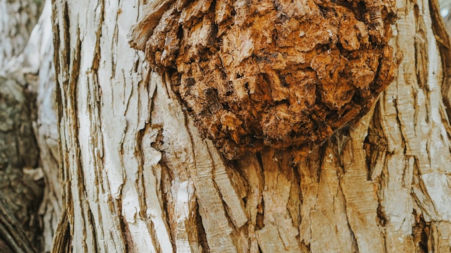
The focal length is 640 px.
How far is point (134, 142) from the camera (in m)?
0.59
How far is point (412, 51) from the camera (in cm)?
66.1
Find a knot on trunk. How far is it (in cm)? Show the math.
Location: (274, 49)
Endpoints: (147, 59), (390, 37)
Size in the image = sqrt((390 - 147)^2 + (59 - 37)^2) = 244 px
True size: about 21.0 cm
Distance from the camera = focal length * true size / size in the image = 640 * 21.0 / 244 = 55.1 cm
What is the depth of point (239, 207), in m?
0.56
